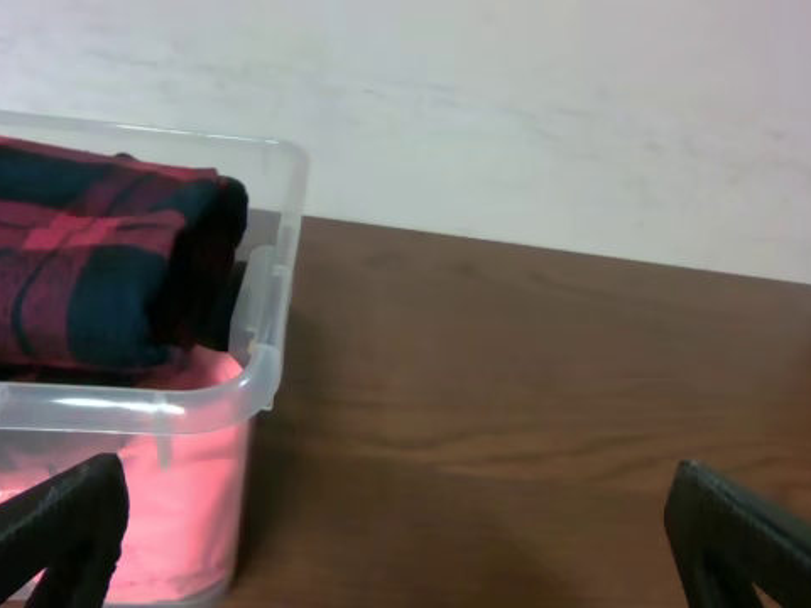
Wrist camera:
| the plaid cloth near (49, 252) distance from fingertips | 145 millimetres |
